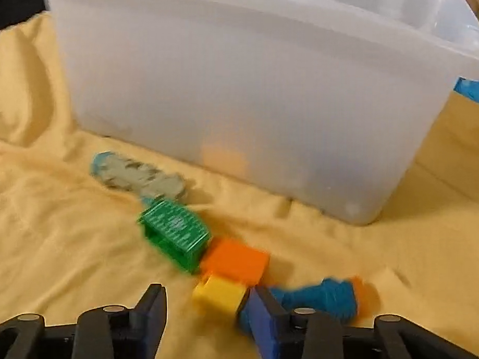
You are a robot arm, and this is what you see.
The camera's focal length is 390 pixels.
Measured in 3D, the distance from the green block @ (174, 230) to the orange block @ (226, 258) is 2.9 centimetres.
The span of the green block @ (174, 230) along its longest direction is 3.7 centimetres.
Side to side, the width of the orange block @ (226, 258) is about 3.1 centimetres.
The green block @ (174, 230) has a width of 2.6 centimetres.
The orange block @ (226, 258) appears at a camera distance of 18.9 centimetres.
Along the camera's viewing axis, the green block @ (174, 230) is 19.2 centimetres out.
